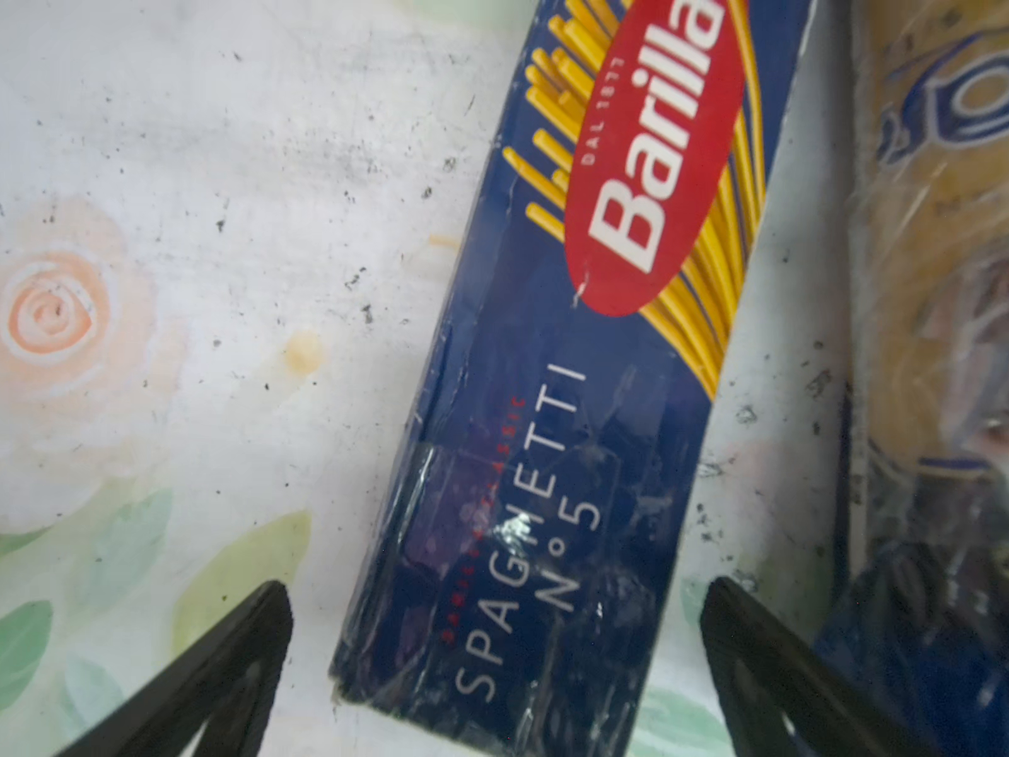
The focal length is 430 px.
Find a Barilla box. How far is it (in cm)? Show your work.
Position in the image: (499, 634)
Edges: (440, 323), (714, 393)
Apparent size = √((714 − 440)² + (393 − 323)²) = 283 px
Actual size ≈ 6.3 cm
Depth = focal length × actual size / apparent size = 430 × 6.3 / 283 = 9.6 cm
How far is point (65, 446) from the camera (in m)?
0.132
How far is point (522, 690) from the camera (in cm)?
8.6
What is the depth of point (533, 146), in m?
0.098
